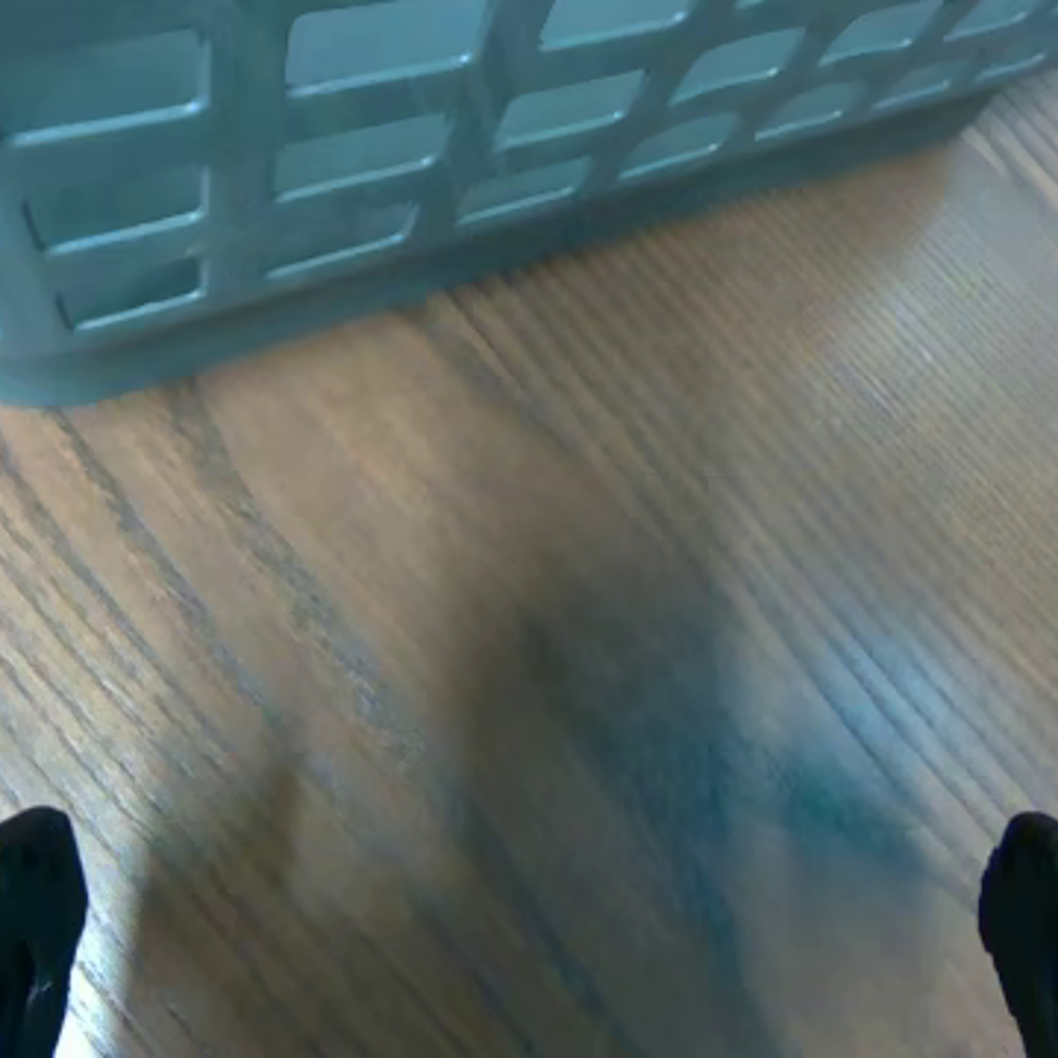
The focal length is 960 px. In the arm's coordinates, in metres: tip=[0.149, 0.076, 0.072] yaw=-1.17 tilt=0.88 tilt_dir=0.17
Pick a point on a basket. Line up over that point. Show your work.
Basket: pixel (459, 148)
Where the gripper would land: (389, 894)
Error right in the picture: about -0.006 m, after correcting for the viewing angle (in raw pixels, the point is right of the landing spot)
Error up in the picture: about 0.109 m
Picture right, in the arm's axes = (cos(yaw), sin(yaw)) = (cos(-1.17), sin(-1.17)) = (0.390, -0.921)
Picture up, in the arm's axes = (-sin(yaw), cos(yaw)) = (0.921, 0.390)
Move = error right * picture right + error up * picture up = -0.006 * (0.390, -0.921) + 0.109 * (0.921, 0.390) = (0.098, 0.048) m
Target = tip + move = (0.149, 0.076) + (0.098, 0.048) = (0.247, 0.124) m
Length of the move = sqrt(0.098^2 + 0.048^2) = 0.109 m
Lined up before moving (within 0.02 m)? 0.109 >= 0.02, so no
